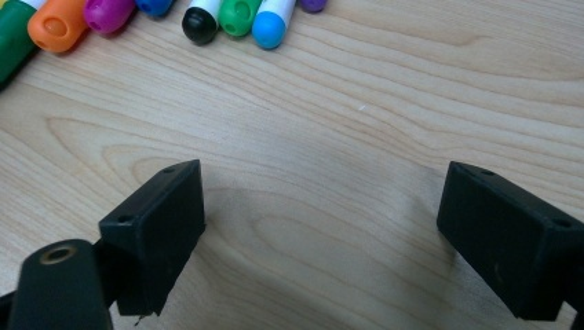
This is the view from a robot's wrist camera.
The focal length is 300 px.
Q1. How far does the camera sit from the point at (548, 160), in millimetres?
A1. 113 millimeters

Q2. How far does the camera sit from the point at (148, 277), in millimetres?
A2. 61 millimeters

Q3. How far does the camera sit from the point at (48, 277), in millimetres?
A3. 51 millimeters

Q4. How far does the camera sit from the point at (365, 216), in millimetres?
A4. 104 millimeters

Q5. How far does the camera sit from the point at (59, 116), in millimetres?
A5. 124 millimeters

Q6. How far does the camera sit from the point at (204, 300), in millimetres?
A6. 92 millimeters

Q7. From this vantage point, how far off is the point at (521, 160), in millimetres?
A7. 113 millimeters

